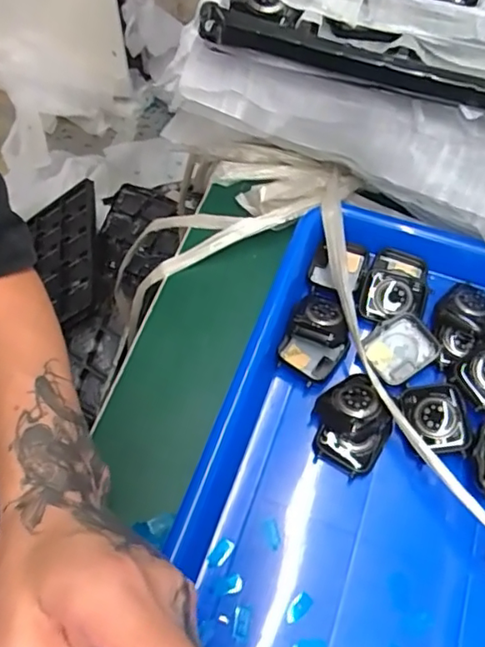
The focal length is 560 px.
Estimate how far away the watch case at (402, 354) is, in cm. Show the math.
Opposite edges: (372, 366), (426, 326)
Actual size ~ 4.3 cm
Apparent size = sqrt((426 - 372)**2 + (366 - 326)**2) = 67 px
Depth = focal length * actual size / apparent size = 560 * 4.3 / 67 = 35.9 cm
